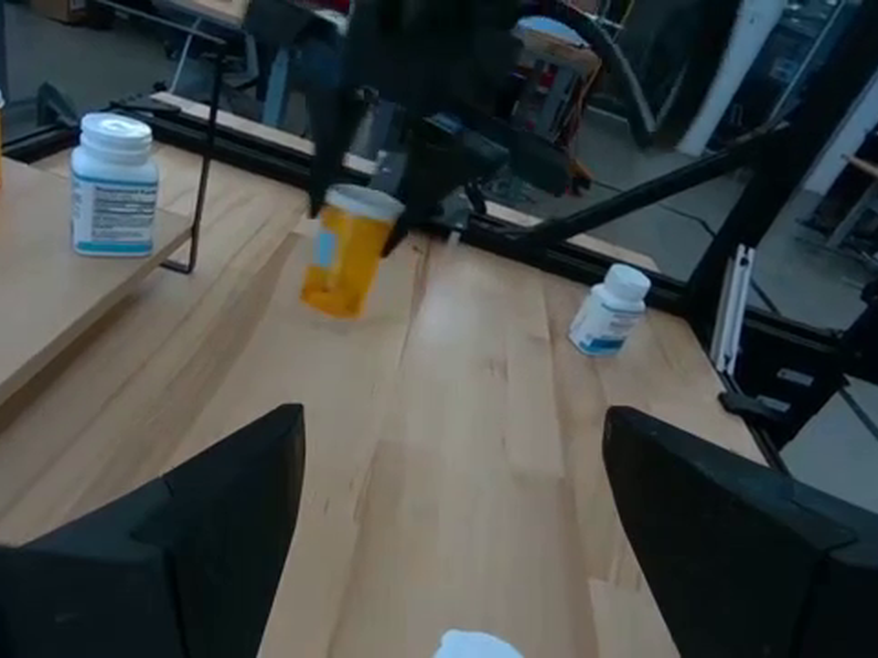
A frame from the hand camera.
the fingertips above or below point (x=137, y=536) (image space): Above.
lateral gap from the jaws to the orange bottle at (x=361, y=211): Left 4 centimetres.
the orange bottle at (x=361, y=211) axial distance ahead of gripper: 23 centimetres.
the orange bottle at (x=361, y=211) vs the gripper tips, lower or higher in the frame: Higher.
